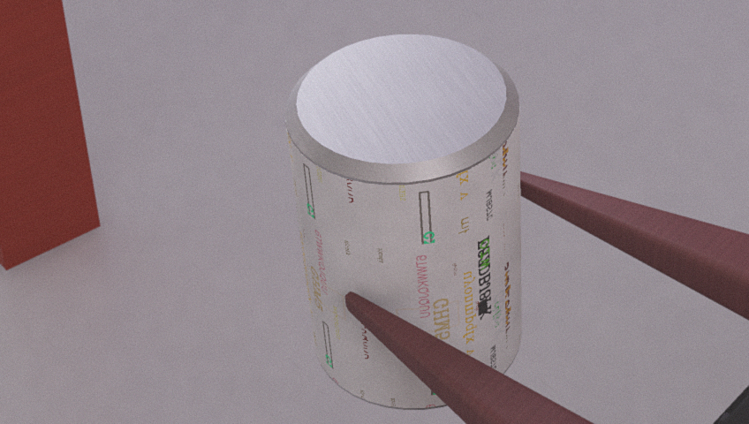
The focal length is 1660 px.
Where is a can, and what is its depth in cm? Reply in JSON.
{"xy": [408, 206], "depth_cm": 50.3}
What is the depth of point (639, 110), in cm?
266.8
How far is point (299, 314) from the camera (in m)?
2.330
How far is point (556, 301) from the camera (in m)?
2.340
